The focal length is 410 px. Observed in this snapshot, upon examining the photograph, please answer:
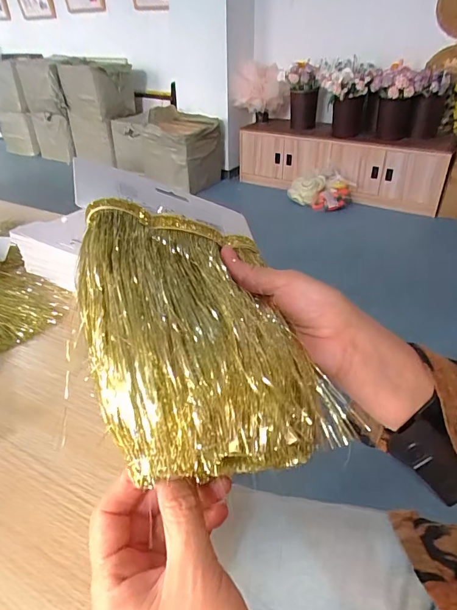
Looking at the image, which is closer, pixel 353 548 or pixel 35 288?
pixel 353 548

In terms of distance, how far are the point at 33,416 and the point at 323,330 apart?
282mm

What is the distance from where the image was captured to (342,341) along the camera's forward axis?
29.4 cm

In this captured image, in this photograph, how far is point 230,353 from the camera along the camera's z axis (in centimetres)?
23.1

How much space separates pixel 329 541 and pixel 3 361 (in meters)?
0.408

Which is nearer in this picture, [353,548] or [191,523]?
[191,523]

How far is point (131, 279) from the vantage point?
239mm

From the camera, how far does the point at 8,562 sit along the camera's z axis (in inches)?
10.98

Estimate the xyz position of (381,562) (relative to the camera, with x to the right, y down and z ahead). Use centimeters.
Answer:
(15.6, 26.1, 41.5)

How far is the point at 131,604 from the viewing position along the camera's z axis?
192 millimetres

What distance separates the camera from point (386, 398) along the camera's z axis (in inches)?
11.80

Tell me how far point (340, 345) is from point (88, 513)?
227 mm

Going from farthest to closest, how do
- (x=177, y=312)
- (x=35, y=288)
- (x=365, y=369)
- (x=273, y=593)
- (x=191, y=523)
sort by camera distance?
(x=35, y=288) > (x=273, y=593) > (x=365, y=369) > (x=177, y=312) > (x=191, y=523)

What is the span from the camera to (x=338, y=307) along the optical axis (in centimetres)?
29.4

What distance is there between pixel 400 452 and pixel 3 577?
0.277 m

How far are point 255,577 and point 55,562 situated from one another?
250mm

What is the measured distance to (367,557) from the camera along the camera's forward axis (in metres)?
0.422

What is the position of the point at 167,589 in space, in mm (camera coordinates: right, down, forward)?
(-28, 133, 191)

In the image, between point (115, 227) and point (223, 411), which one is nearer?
point (223, 411)

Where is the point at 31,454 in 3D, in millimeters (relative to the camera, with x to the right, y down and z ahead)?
(-170, 128, 351)

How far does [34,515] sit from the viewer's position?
30.6 cm

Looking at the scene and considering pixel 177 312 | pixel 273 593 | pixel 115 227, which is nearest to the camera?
pixel 177 312

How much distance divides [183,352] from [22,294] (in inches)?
16.31
